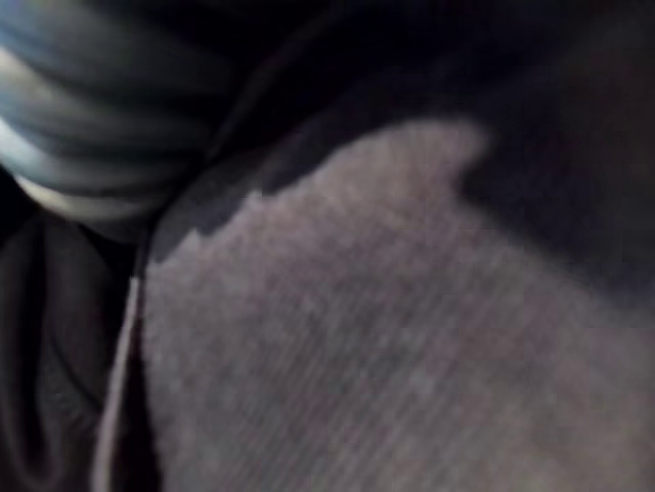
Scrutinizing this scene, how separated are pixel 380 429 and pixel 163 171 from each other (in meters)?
0.070

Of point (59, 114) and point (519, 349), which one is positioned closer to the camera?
point (59, 114)

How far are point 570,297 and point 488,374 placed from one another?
2.7 centimetres

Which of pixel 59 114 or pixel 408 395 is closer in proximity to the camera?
pixel 59 114

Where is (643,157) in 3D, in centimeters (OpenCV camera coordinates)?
(8.0, -2.5, 7.7)

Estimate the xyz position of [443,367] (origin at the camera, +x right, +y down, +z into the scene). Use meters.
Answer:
(0.030, 0.025, 0.075)

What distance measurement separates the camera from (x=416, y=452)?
0.068 metres

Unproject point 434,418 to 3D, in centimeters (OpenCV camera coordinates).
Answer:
(2.6, 3.4, 7.0)

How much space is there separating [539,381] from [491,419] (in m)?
0.014

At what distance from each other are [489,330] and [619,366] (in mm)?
24

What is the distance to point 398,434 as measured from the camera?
70 millimetres

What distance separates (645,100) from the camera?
78 millimetres

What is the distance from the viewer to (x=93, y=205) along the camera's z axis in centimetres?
6.6

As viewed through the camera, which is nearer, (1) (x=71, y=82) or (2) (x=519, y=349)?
(1) (x=71, y=82)

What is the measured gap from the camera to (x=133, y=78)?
0.055 metres

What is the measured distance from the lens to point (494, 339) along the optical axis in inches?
3.01

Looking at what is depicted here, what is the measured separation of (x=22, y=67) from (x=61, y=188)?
2.2 cm

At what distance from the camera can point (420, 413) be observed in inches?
2.81

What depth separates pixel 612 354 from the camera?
0.224 feet

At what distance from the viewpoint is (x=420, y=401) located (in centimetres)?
7.3
